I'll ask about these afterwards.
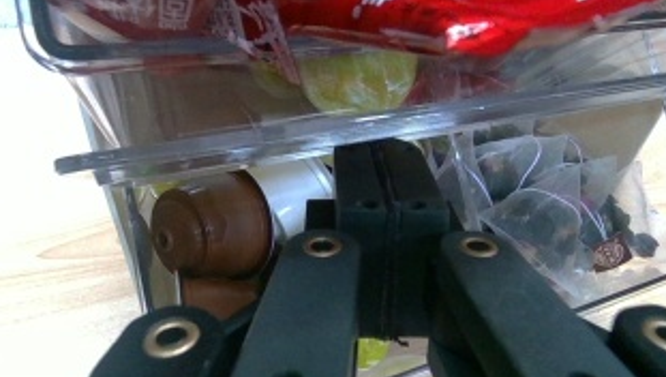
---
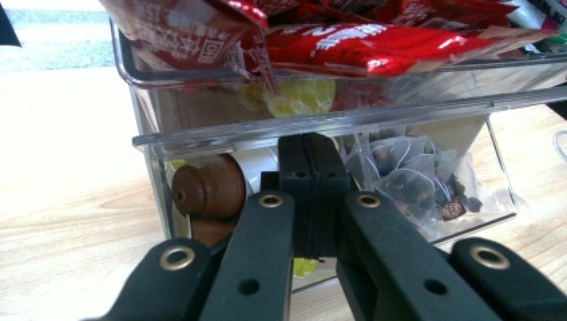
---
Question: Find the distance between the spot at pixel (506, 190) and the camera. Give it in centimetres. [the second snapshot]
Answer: 35.2

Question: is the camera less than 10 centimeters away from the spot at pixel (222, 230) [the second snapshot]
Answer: No

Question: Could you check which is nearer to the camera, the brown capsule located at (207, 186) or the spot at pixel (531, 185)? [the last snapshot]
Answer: brown capsule located at (207, 186)

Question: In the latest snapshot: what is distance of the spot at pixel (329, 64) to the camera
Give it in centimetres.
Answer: 5.2

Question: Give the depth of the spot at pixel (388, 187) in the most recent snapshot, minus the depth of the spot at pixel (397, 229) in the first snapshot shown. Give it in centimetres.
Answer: 13.1

